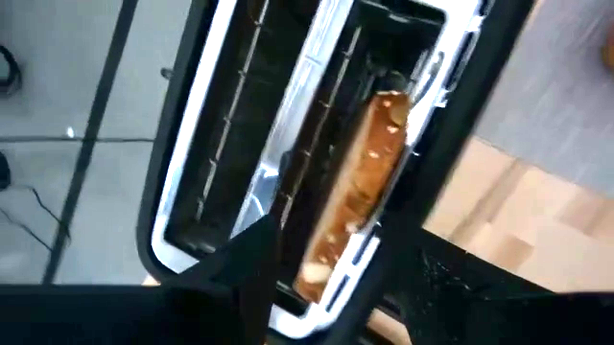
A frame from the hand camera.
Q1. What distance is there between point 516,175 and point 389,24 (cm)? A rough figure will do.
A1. 23 cm

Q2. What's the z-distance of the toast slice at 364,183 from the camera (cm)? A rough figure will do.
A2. 11 cm

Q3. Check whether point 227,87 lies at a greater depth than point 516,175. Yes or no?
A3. no

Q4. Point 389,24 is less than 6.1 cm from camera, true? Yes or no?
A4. no

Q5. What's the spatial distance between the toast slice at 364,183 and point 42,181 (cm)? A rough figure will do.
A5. 192 cm

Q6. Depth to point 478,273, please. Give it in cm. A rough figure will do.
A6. 6 cm

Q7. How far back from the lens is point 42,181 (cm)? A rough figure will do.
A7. 150 cm

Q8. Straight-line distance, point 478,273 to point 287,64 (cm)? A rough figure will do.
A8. 9 cm

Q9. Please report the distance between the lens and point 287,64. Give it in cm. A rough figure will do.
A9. 12 cm

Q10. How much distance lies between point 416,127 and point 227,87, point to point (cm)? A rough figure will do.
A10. 7 cm

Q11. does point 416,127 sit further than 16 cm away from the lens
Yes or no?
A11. no

